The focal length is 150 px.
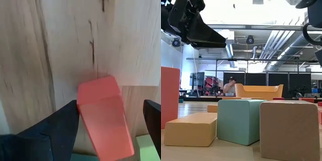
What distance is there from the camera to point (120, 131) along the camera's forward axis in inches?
3.97

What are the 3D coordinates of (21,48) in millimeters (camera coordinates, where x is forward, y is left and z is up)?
(111, 41, 23)

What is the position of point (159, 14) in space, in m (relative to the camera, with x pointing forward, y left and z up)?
(0.094, -0.054, 0.046)

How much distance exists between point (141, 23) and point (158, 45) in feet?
0.071

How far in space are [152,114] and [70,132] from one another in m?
0.051

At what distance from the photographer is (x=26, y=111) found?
0.446ft

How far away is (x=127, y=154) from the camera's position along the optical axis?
11.0 cm

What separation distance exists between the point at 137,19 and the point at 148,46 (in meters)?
0.021

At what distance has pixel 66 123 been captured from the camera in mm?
79

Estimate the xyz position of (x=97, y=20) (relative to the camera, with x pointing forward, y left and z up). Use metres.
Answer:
(0.099, -0.012, 0.041)

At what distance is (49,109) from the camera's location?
0.440ft

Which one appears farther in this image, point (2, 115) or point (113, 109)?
point (2, 115)

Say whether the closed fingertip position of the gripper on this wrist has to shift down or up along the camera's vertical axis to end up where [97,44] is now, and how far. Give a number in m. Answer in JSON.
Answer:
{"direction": "up", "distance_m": 0.046}

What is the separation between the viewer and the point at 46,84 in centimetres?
12.3

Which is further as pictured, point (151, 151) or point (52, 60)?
point (151, 151)

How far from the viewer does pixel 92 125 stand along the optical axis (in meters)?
0.099

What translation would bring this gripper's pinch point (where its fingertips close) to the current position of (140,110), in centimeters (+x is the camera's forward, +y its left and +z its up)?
(2.4, -3.1, -0.9)

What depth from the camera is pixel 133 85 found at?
11.9 centimetres

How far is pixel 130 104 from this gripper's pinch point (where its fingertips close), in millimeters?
30

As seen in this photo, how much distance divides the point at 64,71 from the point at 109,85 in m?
0.038

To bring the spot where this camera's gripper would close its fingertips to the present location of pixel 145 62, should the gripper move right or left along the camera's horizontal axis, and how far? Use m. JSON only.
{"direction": "right", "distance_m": 0.026}

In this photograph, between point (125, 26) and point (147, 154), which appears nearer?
point (125, 26)

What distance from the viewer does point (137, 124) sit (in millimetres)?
138

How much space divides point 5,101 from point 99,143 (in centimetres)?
8.6

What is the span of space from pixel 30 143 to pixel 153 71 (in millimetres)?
103
